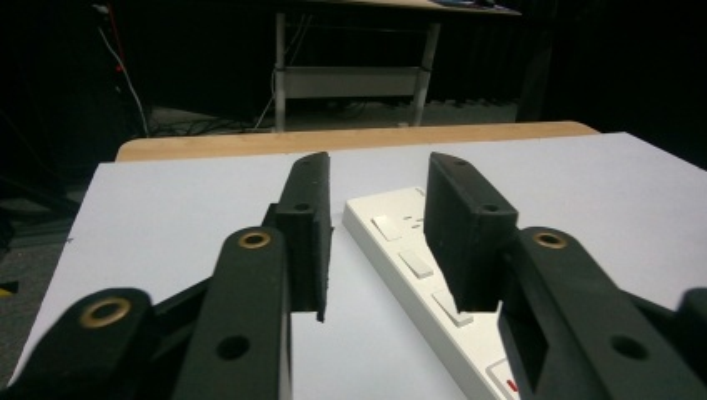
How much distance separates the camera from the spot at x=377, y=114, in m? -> 2.531 m
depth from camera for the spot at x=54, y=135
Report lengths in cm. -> 123.0 cm
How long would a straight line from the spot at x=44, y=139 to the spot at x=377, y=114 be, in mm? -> 1838 mm
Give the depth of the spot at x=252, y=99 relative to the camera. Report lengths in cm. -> 204.7 cm
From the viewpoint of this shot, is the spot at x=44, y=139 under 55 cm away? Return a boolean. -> false
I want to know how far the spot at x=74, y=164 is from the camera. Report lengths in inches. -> 51.5 in
